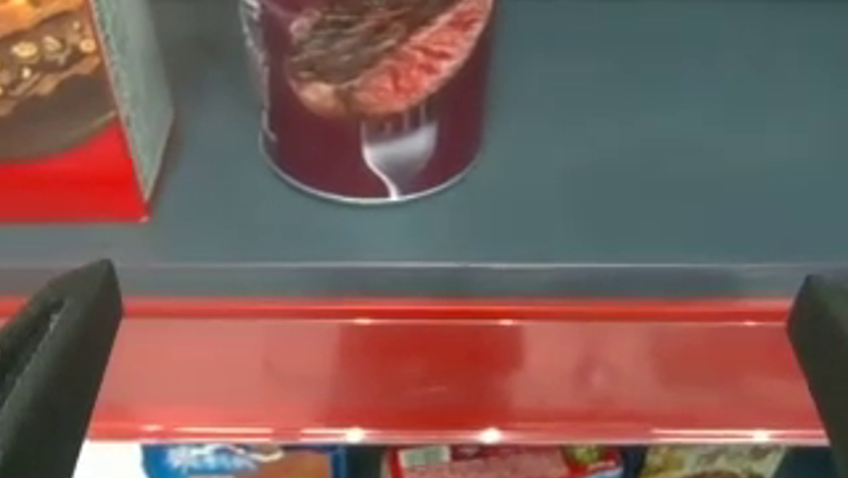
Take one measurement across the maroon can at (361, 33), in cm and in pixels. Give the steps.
Real size ≈ 6.0 cm
Endpoints: (244, 33), (492, 33)
Size in pixels = 492 - 244 = 248 px
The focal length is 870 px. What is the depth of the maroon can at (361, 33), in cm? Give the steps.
Depth = focal length * real size / size in pixels = 870 * 6.0 / 248 = 21.0 cm
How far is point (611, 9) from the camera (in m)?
0.29
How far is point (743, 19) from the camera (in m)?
0.29
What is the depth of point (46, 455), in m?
0.10
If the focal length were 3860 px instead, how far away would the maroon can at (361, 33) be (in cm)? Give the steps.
Depth = focal length * real size / size in pixels = 3860 * 6.0 / 248 = 93.4 cm
